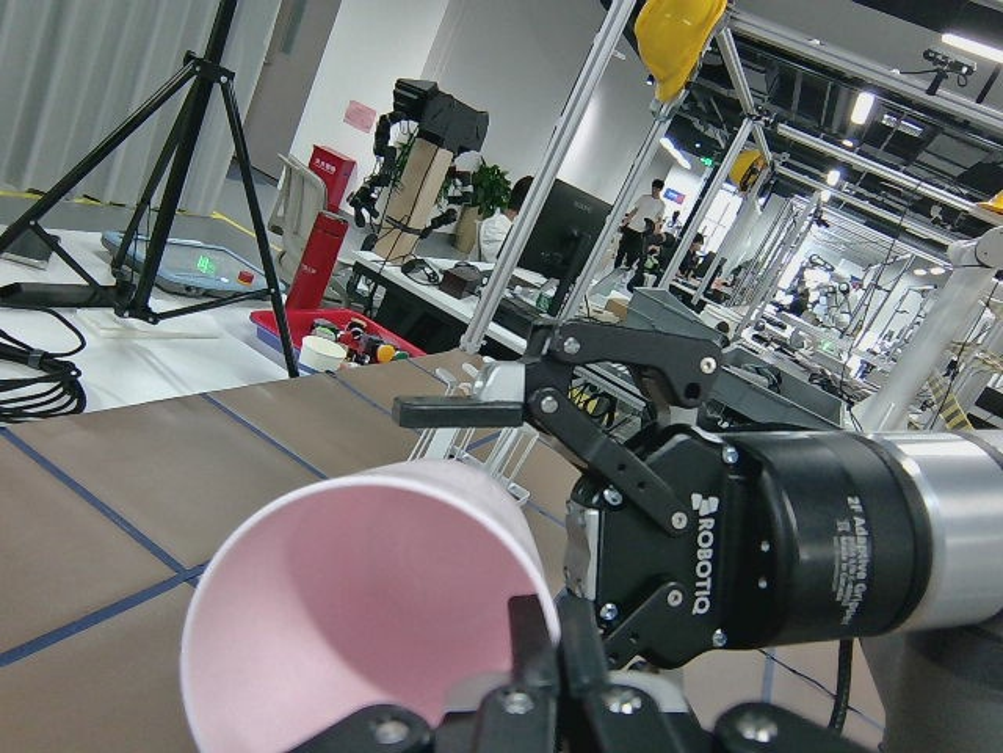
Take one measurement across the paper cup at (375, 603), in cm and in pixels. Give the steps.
True size ≈ 7.6 cm
Endpoints: (182, 652), (540, 562)
Apparent size = √((540 − 182)² + (652 − 562)²) = 369 px
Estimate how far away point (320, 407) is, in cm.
97.6
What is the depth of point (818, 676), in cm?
89.6
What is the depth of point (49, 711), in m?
0.435
